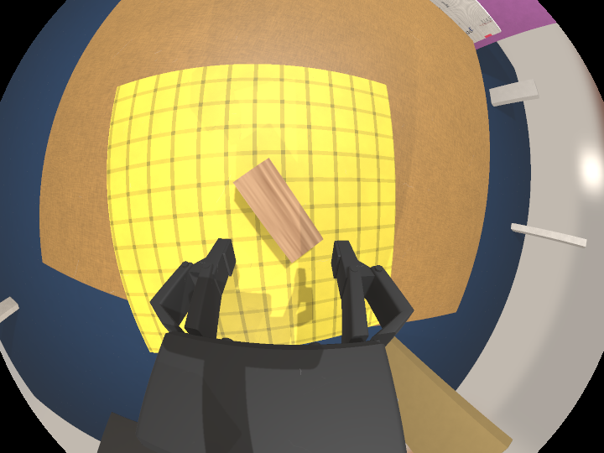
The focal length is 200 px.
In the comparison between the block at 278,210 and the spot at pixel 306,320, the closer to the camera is the block at 278,210.
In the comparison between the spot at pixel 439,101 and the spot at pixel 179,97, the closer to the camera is the spot at pixel 179,97.
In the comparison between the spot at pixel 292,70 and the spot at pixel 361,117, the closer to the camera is the spot at pixel 292,70.
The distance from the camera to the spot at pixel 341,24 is 21.0cm.
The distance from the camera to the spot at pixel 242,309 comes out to 24.3cm.
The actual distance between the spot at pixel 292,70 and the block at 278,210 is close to 18.8cm.
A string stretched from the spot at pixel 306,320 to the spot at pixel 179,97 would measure 34.3cm.
